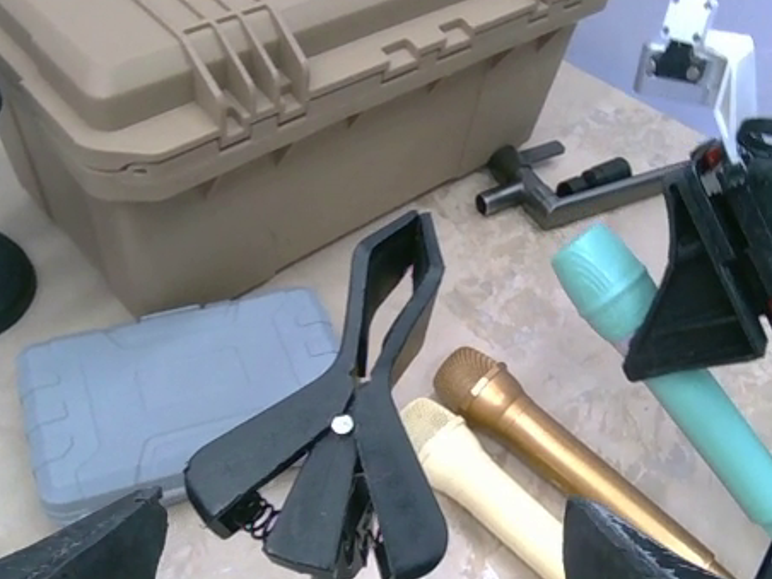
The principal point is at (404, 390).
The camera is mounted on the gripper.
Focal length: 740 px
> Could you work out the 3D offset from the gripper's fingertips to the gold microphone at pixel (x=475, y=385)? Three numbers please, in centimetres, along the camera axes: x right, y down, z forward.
5.5, -2.8, 34.0
